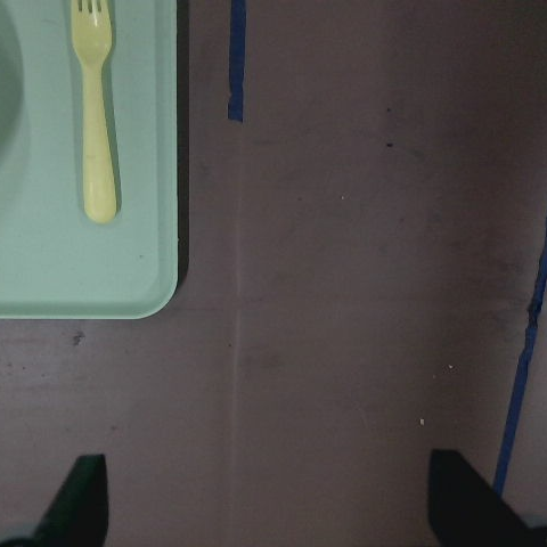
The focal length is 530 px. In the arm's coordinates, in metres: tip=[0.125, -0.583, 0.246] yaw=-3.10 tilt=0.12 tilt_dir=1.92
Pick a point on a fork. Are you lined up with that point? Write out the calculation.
Fork: pixel (100, 160)
Going straight down, the gripper lands at: (232, 283)
Gap right in the picture ≈ -0.087 m
Gap up in the picture ≈ 0.093 m
Picture right, in the arm's axes = (cos(yaw), sin(yaw)) = (cos(-3.10), sin(-3.10)) = (-0.999, -0.042)
Picture up, in the arm's axes = (-sin(yaw), cos(yaw)) = (0.042, -0.999)
Move = gap right × picture right + gap up × picture up = -0.087 × (-0.999, -0.042) + 0.093 × (0.042, -0.999) = (0.091, -0.089) m
Goal = tip + move = (0.125, -0.583) + (0.091, -0.089) = (0.216, -0.672) m
Length of the move = √(0.091² + (-0.089)²) = 0.127 m
Lined up (within 0.02 m)? 0.127 ≥ 0.02, so no
